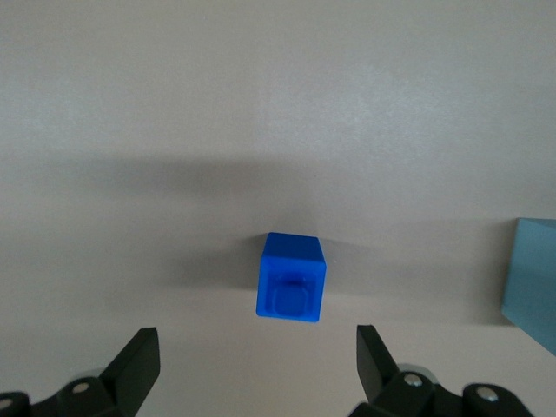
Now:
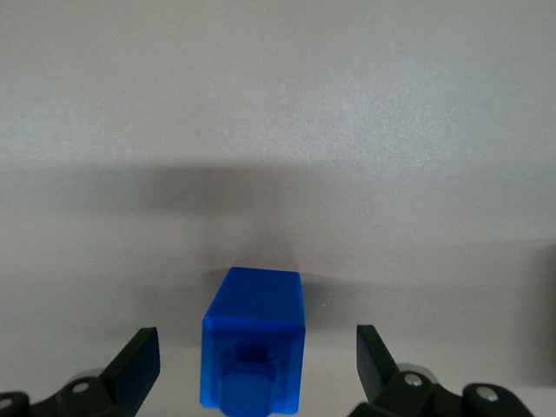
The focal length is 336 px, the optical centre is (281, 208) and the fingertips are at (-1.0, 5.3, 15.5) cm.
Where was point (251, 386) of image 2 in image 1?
[293, 296]
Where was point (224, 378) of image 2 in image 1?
[277, 288]
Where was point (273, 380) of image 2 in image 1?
[307, 291]
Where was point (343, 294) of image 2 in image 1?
[349, 254]
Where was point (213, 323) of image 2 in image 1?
[267, 261]
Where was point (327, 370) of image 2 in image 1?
[337, 309]
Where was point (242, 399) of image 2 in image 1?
[288, 303]
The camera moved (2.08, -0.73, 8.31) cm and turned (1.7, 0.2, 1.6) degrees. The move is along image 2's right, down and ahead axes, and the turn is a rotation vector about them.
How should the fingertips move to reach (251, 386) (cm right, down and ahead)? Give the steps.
Match in image 1: (293, 296)
Lens distortion: small
Without the rotation = (293, 296) rotated by (-1.7, -0.2, -1.6) degrees = (295, 306)
Disparity in y = 306 - 386 = -80 px
Pixels from centre = 306 - 208 = 98 px
Depth = (focal length * move down - pixels from centre * move ahead) / disparity = (336 * (-0.73) - 98 * 8.31) / (-80) = (-245.28 - 814.38) / (-80) = -1059.66 / (-80) = 13.2 cm
Right of the camera = (x - centre x) * depth / focal length = (251 - 281) * 13.2 / 336 = -1.2 cm
Down from the camera = (y - centre y) * depth / focal length = (386 - 208) * 13.2 / 336 = 7.0 cm
Offset = (right, down, depth) - fingertips = (-1.2, 7.0, 13.2) - (-1.0, 5.3, 15.5) = (-0.2, 1.7, -2.3) cm
Is that point where the fingertips would close? maybe
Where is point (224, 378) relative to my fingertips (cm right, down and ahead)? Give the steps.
Match in image 1: (277, 288)
Lens distortion: small
Without the rotation = (277, 288) rotated by (-1.7, -0.2, -1.6) degrees = (278, 299)
Disparity in y = 299 - 378 = -79 px
Pixels from centre = 299 - 208 = 91 px
Depth = (focal length * move down - pixels from centre * move ahead) / disparity = (336 * (-0.73) - 91 * 8.31) / (-79) = (-245.28 - 756.21) / (-79) = -1001.49 / (-79) = 12.7 cm
Right of the camera = (x - centre x) * depth / focal length = (224 - 281) * 12.7 / 336 = -2.2 cm
Down from the camera = (y - centre y) * depth / focal length = (378 - 208) * 12.7 / 336 = 6.4 cm
Offset = (right, down, depth) - fingertips = (-2.2, 6.4, 12.7) - (-1.0, 5.3, 15.5) = (-1.2, 1.1, -2.8) cm
Is that point where the fingertips would close? maybe
